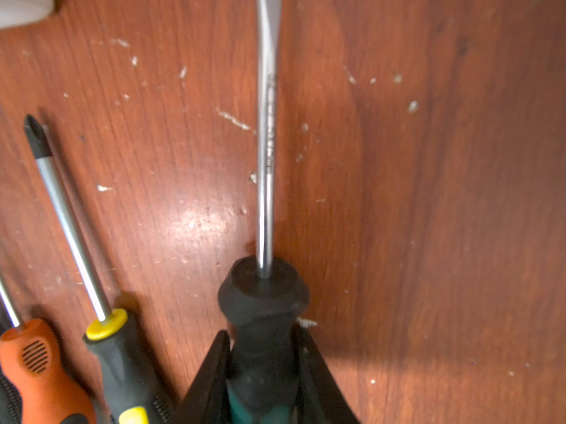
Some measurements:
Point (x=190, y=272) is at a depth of 91 millimeters.
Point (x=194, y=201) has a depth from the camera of 80 millimeters.
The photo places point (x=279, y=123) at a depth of 69 millimeters.
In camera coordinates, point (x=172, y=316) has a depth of 99 millimeters.
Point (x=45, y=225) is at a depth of 89 millimeters.
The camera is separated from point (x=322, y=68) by 64 millimeters.
